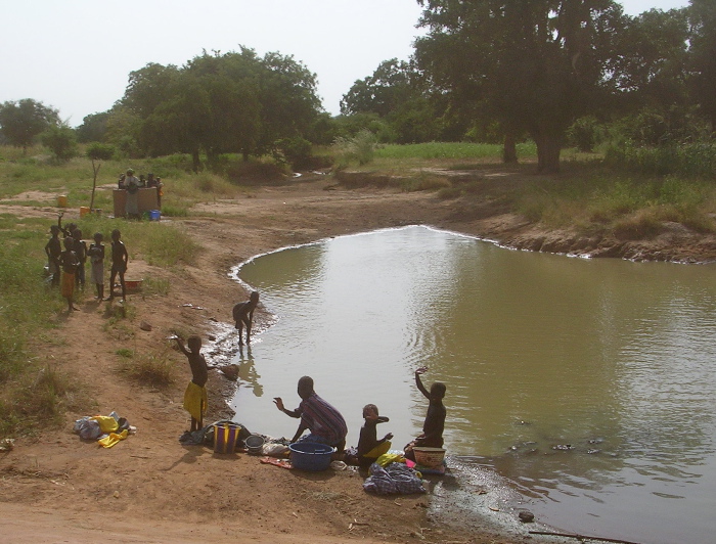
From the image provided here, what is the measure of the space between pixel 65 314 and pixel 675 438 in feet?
27.9

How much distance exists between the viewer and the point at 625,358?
12.1 metres

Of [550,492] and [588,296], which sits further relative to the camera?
[588,296]

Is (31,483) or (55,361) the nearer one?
(31,483)

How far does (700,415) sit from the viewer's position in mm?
9586

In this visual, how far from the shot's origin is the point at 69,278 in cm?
1159

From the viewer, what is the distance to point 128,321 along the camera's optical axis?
11906 millimetres

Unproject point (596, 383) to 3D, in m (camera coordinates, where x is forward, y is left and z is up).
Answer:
(10.95, -3.38, -1.59)

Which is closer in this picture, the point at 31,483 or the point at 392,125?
the point at 31,483

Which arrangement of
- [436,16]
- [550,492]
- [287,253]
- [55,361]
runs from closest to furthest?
[550,492], [55,361], [287,253], [436,16]

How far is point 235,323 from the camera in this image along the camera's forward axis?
43.4 feet

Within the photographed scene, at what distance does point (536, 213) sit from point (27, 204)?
16070mm

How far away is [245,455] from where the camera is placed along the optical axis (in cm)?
800

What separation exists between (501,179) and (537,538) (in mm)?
26816

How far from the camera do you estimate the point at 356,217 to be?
29672 millimetres

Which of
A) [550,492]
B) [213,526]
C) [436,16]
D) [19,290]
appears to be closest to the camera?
[213,526]

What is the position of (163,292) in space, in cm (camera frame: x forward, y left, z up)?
(1420, 358, -39)

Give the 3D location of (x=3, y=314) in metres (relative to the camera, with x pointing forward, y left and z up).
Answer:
(10.21, 4.68, -0.56)

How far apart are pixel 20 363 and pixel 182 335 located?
3.50 meters

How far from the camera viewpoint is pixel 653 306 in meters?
15.9

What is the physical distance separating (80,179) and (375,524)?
2881 centimetres

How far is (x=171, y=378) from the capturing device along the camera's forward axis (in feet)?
33.1

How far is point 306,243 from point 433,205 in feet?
25.2
